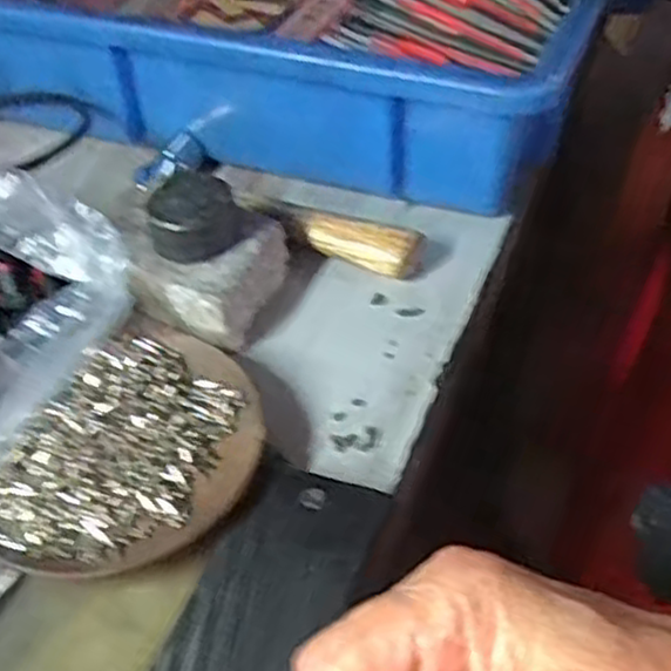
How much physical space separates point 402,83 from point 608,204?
112.9cm

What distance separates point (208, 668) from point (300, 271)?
0.649ft

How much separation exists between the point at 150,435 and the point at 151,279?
0.267ft

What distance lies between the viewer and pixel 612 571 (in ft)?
3.81

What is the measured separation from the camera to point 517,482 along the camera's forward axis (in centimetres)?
113.3

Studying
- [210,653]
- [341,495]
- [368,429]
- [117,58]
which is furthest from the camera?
[117,58]

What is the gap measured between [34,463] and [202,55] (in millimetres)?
216

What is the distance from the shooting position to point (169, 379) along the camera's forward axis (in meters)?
0.34

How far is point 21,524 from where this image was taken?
285 millimetres

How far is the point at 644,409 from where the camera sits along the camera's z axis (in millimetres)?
1051

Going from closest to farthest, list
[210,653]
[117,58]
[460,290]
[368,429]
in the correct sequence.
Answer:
[210,653]
[368,429]
[460,290]
[117,58]

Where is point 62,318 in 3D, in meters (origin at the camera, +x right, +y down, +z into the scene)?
(-0.111, -0.007, 0.343)

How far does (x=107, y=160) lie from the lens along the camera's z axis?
47.7cm

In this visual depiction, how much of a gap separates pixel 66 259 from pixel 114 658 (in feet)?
0.57

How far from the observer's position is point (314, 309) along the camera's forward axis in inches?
15.17

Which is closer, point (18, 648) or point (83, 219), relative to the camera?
point (18, 648)

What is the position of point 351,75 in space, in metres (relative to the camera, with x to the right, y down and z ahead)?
(0.006, -0.112, 0.388)

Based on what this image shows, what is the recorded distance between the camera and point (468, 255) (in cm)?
40.7

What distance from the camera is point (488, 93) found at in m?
0.37

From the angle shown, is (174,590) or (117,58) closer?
(174,590)

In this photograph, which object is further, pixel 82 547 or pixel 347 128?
pixel 347 128

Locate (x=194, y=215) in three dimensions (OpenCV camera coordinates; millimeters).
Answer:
(-59, -49, 358)

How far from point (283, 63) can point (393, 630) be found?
277 mm
